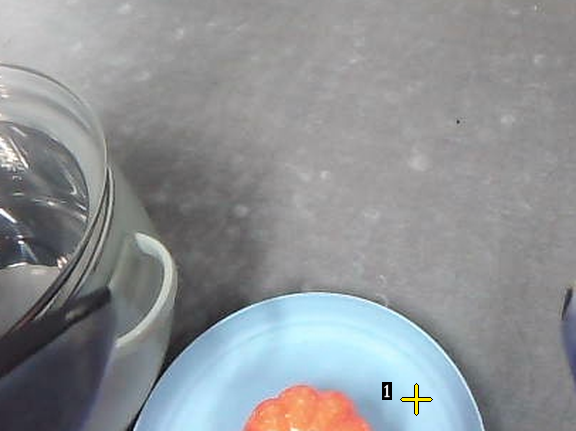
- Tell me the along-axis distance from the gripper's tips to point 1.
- 7.8in
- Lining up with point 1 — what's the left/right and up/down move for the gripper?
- 1.8in right / 7.5in down
